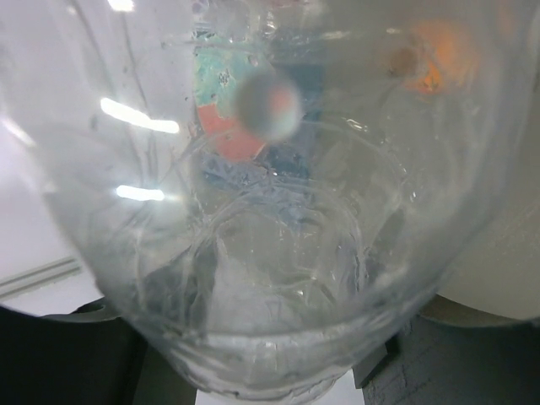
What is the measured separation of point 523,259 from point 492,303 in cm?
6.4

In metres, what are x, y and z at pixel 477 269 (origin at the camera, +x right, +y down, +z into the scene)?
(0.226, 0.074, 0.362)

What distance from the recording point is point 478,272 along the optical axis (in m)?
0.36

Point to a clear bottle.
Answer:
(270, 278)

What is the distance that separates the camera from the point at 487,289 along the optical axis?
361 millimetres

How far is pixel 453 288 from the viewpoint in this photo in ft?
1.27

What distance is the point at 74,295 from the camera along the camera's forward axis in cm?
65.9

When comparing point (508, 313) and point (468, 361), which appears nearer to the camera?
point (468, 361)

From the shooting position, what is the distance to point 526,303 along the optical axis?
33.6cm

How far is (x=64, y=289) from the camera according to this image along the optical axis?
2.183ft

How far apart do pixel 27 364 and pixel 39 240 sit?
75.1 cm

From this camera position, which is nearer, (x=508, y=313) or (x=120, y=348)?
(x=120, y=348)

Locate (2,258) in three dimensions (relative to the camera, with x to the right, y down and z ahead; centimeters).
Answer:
(-51.5, 10.6, 61.9)

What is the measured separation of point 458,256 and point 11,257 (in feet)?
2.50

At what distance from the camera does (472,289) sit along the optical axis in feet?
1.22

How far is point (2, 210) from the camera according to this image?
1.903ft

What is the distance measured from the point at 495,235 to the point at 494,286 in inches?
2.31
